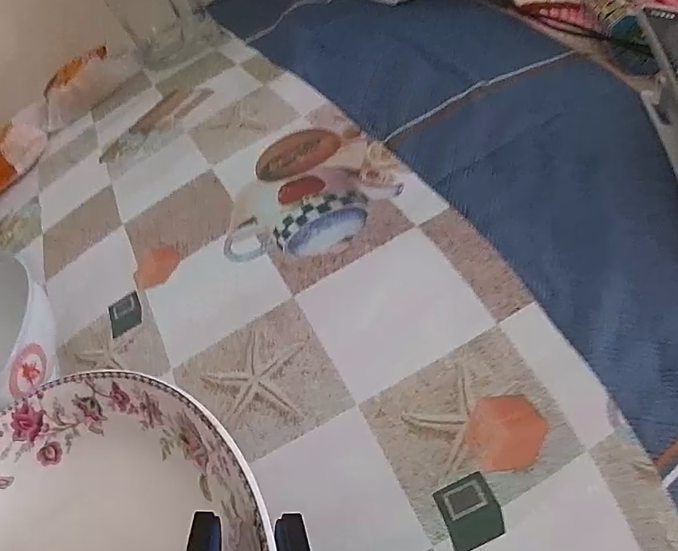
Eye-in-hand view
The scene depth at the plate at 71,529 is 5.3 in.
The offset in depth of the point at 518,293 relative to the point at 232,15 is -10.4 in.
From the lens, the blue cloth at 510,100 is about 10.8 in away.
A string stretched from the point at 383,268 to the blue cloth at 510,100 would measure 5.8 in.
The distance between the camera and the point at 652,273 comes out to 7.4 in.
